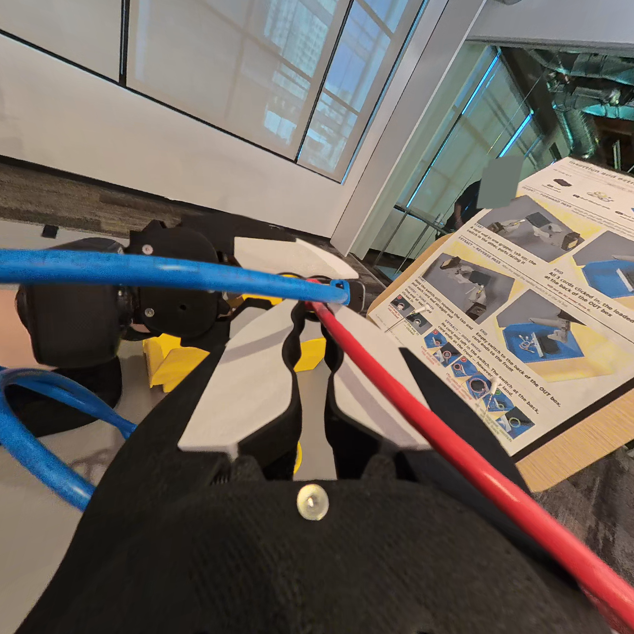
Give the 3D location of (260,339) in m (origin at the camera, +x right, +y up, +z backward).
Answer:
(-0.021, -0.009, -0.099)

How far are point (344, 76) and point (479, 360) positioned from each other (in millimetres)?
3348

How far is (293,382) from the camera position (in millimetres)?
81

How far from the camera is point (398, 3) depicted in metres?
2.469

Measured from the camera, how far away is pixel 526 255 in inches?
15.02

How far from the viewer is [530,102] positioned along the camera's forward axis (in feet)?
13.078

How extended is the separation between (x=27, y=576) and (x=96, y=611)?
30.9cm

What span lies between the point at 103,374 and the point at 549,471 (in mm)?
552

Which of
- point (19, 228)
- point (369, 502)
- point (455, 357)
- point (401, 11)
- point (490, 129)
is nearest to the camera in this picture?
point (369, 502)

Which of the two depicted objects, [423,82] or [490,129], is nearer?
[423,82]

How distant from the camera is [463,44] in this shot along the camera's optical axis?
2.661 metres

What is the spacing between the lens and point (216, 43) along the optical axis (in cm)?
206.4

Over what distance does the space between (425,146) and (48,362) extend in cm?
391.7

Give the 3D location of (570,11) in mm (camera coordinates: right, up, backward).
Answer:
(1907, 2301, -2005)

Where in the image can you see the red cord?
(429, 425)

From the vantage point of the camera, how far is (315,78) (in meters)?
2.534

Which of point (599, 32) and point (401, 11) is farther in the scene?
point (401, 11)

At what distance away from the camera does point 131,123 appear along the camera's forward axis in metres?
2.072
